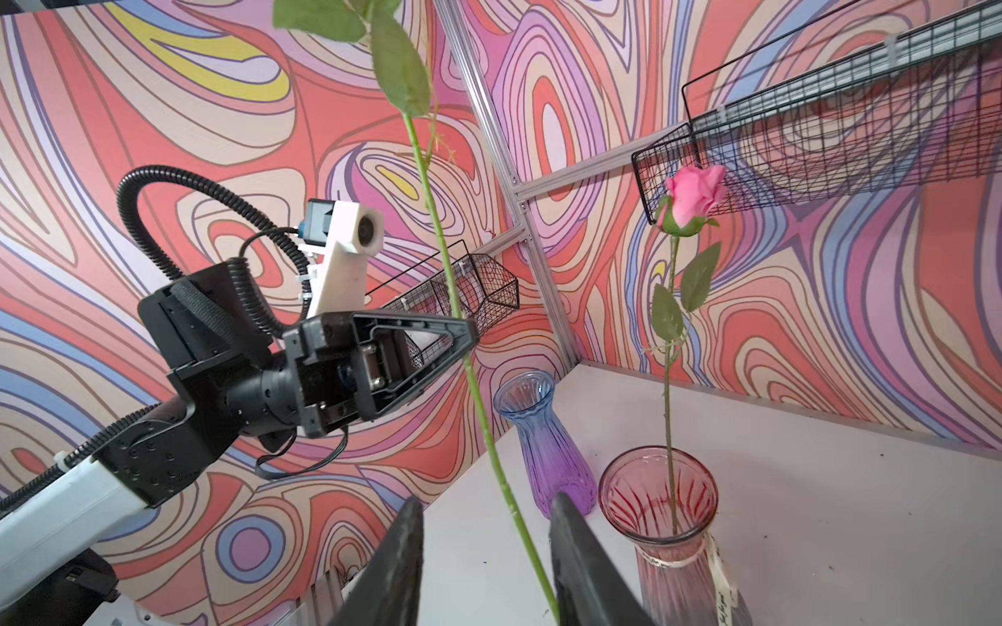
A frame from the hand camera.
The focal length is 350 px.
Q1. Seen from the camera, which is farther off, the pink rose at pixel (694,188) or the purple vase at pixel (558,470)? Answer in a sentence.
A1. I think the purple vase.

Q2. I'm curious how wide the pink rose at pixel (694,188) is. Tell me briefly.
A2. Somewhere near 52 mm.

